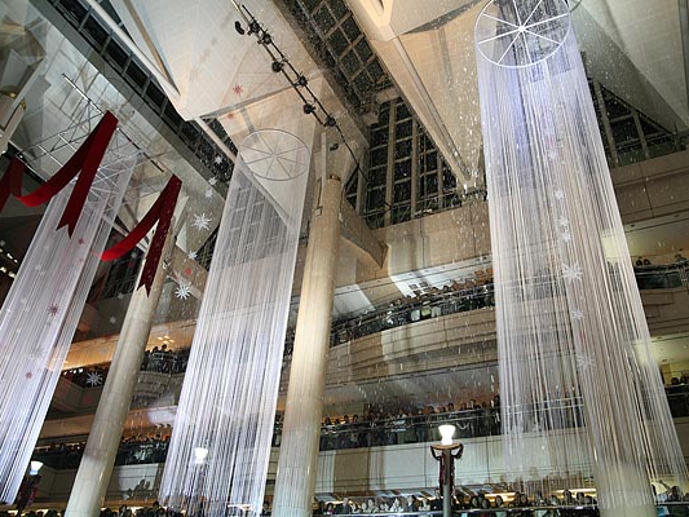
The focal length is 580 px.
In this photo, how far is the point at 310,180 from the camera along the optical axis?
1476 centimetres

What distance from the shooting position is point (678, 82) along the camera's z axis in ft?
46.3

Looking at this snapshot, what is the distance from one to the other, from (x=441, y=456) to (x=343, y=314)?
1329cm

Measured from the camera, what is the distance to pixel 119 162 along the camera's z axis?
47.2ft

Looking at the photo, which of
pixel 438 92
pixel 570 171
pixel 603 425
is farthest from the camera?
pixel 438 92

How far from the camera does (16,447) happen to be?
10.4 m

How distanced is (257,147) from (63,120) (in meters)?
6.11

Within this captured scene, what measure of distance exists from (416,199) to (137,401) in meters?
11.7

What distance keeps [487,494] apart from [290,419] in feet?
15.7

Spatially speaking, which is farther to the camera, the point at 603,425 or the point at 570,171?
the point at 570,171

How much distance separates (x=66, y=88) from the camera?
14.3m

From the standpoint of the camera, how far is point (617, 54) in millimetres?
15045

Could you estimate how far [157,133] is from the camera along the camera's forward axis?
15.9m

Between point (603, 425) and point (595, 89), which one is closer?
point (603, 425)

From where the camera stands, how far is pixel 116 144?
14.8 metres

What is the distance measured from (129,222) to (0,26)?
19.9 feet

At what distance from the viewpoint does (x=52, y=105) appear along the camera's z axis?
14585 millimetres

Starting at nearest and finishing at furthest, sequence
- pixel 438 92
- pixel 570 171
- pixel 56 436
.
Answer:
pixel 570 171 < pixel 438 92 < pixel 56 436

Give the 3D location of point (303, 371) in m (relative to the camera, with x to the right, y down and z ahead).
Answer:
(-0.85, 2.31, 11.83)

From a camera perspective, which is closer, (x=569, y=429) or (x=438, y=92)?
(x=569, y=429)

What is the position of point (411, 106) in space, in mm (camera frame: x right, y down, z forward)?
(1500, -3399, 13000)

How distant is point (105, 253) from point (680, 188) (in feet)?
47.9

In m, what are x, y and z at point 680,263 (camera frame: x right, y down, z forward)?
(7.36, 0.10, 12.87)
